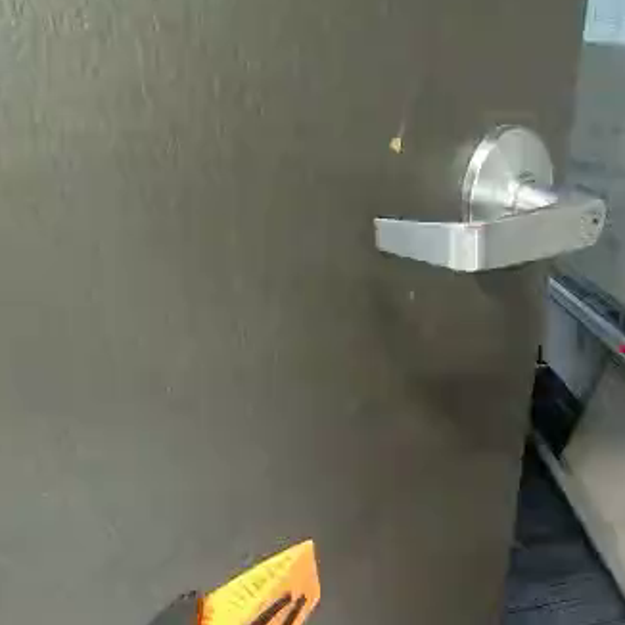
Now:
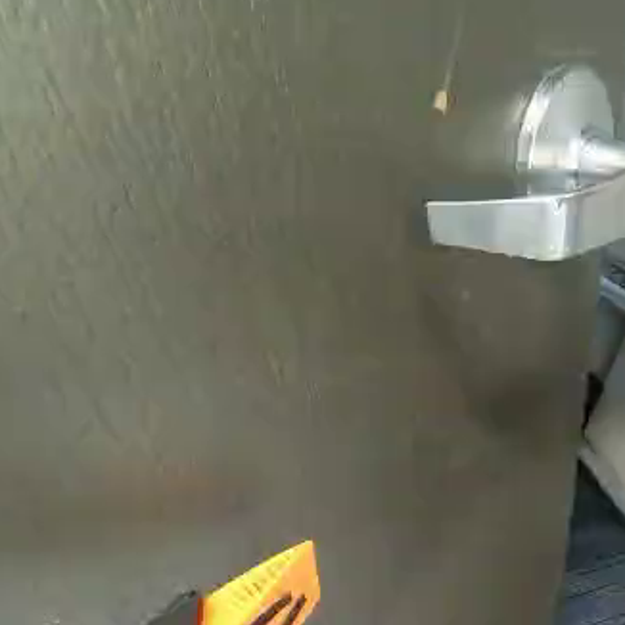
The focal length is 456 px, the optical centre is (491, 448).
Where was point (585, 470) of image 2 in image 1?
[554, 485]
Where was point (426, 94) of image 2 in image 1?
[384, 138]
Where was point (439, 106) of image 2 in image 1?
[395, 147]
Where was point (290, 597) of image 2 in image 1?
on the gripper
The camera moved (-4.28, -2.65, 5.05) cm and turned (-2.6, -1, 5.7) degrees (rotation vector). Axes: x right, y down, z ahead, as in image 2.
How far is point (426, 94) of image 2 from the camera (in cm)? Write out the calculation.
Match in image 1: (384, 138)
Lens distortion: small
Without the rotation = (384, 138) rotated by (2.6, 1, -5.7) degrees = (357, 121)
Disparity in x = 357 − 426 = -69 px
Pixels from centre = 357 − 491 = -134 px
Depth = (focal length × move right − pixels from centre × move ahead) ÷ disparity = (456 × (-4.28) − (-134) × 5.05) ÷ (-69) = (-1951.68 − (-676.7)) ÷ (-69) = -1274.98 ÷ (-69) = 18.5 cm
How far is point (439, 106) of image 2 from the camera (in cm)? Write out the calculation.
Match in image 1: (395, 147)
Lens distortion: small
Without the rotation = (395, 147) rotated by (2.6, 1, -5.7) degrees = (369, 129)
Disparity in x = 369 − 439 = -70 px
Pixels from centre = 369 − 491 = -122 px
Depth = (focal length × move right − pixels from centre × move ahead) ÷ disparity = (456 × (-4.28) − (-122) × 5.05) ÷ (-70) = (-1951.68 − (-616.1)) ÷ (-70) = -1335.58 ÷ (-70) = 19.1 cm
